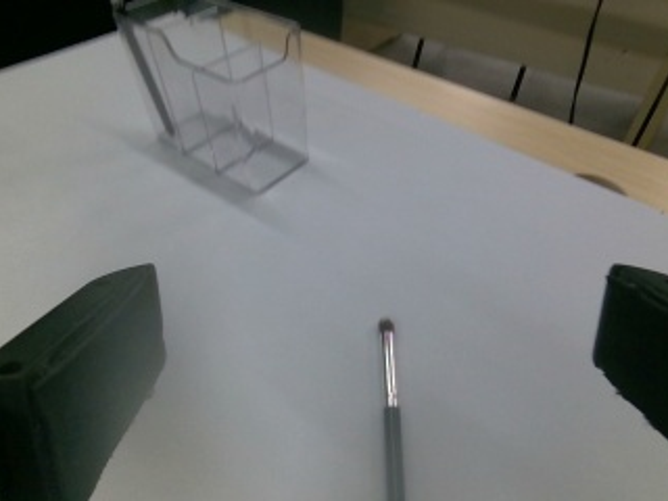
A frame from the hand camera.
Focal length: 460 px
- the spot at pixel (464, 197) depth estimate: 317 millimetres
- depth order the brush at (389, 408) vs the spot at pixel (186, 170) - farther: the spot at pixel (186, 170)
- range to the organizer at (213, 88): 277 millimetres
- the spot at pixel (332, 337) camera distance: 241 millimetres
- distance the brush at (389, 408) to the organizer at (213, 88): 209 millimetres
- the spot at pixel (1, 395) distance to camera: 54 millimetres
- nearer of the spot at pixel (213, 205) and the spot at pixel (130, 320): the spot at pixel (130, 320)
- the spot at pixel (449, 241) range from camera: 287 millimetres
